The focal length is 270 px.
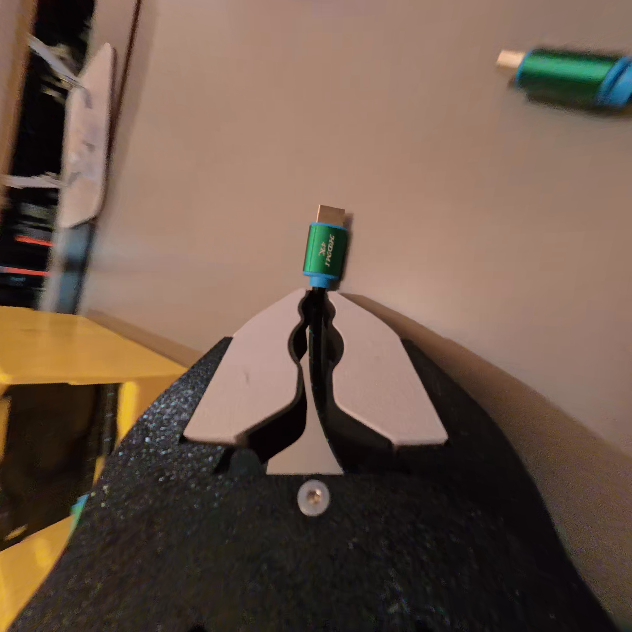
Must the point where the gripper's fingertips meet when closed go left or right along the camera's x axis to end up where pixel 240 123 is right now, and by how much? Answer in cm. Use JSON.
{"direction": "left", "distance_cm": 5.5}

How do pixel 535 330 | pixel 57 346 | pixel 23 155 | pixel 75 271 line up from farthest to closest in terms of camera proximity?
pixel 23 155 → pixel 75 271 → pixel 57 346 → pixel 535 330

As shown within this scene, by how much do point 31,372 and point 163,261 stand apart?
0.457 feet

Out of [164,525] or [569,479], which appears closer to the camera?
[164,525]

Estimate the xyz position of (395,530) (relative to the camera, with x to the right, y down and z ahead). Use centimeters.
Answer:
(1.3, 3.6, 4.5)

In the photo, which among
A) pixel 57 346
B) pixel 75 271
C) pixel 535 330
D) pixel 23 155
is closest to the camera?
pixel 535 330

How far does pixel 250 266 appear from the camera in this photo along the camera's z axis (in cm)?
18.3

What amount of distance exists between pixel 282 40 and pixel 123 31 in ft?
1.025

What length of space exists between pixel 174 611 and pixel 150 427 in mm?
37

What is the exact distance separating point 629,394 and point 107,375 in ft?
0.760

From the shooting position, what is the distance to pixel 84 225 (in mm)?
372

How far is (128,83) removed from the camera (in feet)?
1.018

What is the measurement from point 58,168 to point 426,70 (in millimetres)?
1822

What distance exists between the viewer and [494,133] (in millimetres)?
107

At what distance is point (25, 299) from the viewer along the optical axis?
1.547 meters

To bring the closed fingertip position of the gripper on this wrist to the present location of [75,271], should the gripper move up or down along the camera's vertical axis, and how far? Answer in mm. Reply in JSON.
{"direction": "up", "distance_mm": 54}

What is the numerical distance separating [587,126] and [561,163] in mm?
13

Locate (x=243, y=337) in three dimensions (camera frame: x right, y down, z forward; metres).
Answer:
(-0.026, 0.008, 0.094)

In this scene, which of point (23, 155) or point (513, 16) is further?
point (23, 155)

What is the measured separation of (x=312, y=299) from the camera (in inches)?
5.52

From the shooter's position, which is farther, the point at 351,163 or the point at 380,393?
the point at 351,163

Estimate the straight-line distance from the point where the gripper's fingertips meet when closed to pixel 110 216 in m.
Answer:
0.329

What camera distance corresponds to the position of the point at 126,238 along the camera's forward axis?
0.295 metres

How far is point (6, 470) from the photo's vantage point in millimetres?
223

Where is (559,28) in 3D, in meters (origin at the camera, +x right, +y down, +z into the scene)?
(0.089, -0.105, 0.097)

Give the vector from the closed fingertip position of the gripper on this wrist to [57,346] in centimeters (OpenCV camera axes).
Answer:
(-18.4, 3.3, 4.6)

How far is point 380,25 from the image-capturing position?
0.136m
